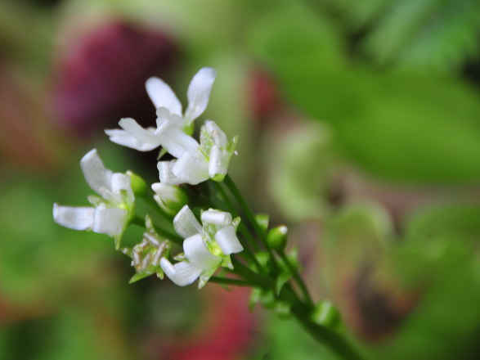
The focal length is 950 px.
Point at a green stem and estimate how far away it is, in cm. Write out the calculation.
Position in the image: (248, 214)
Endpoints: (226, 175), (278, 269)
Size in the image = sqrt((278 - 226)^2 + (269 - 175)^2) = 107 px
Actual size: about 1.4 cm
Distance from the camera = focal length * actual size / size in the image = 950 * 1.4 / 107 = 12.4 cm
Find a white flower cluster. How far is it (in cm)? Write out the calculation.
Position in the image: (168, 192)
Endpoints: (156, 272), (200, 69)
Size in the image = sqrt((200 - 156)^2 + (272 - 69)^2) = 208 px
Actual size: about 2.7 cm
Distance from the camera = focal length * actual size / size in the image = 950 * 2.7 / 208 = 12.3 cm
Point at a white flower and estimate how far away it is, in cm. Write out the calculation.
Position in the image: (166, 114)
Endpoints: (122, 145), (215, 78)
Size in the image = sqrt((215 - 122)^2 + (145 - 78)^2) = 115 px
Actual size: about 1.5 cm
Distance from the camera = focal length * actual size / size in the image = 950 * 1.5 / 115 = 12.4 cm
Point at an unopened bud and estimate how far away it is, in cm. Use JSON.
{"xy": [169, 198], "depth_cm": 12.2}
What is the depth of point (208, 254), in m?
0.12
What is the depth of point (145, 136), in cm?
12.4
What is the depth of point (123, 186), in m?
0.12
